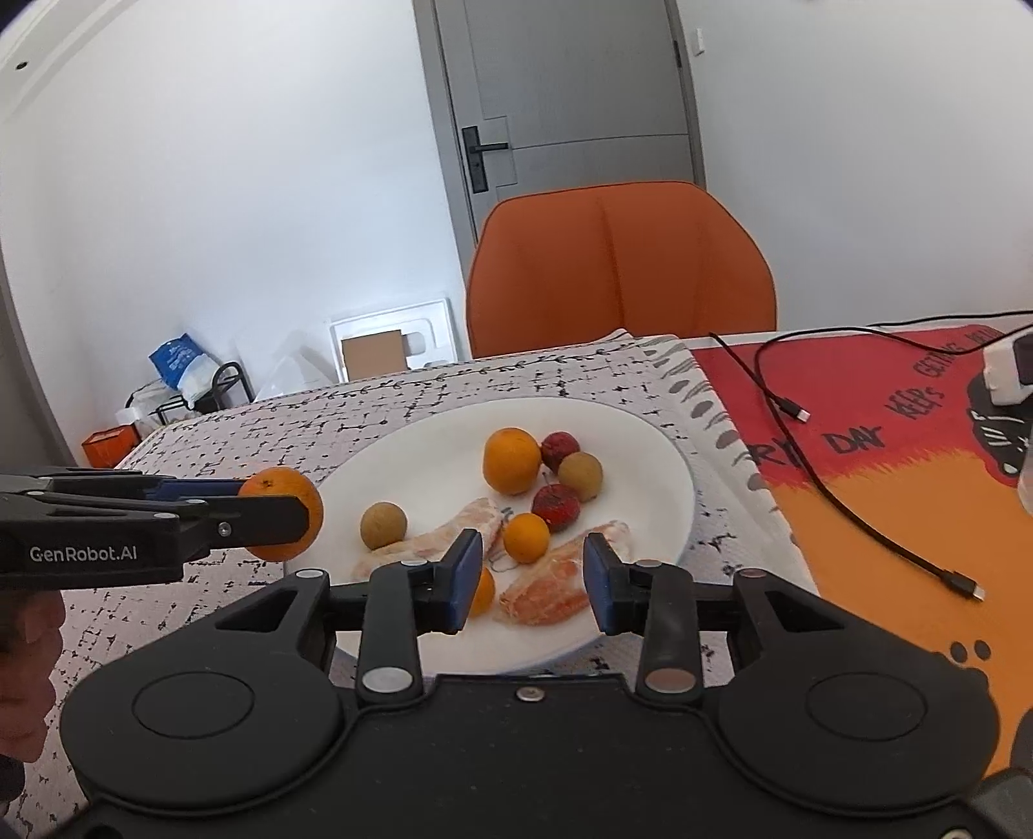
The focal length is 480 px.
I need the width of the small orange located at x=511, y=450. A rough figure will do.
approximately 0.03 m
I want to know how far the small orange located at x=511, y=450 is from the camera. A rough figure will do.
approximately 0.27 m
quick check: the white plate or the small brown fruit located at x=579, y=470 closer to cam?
the small brown fruit
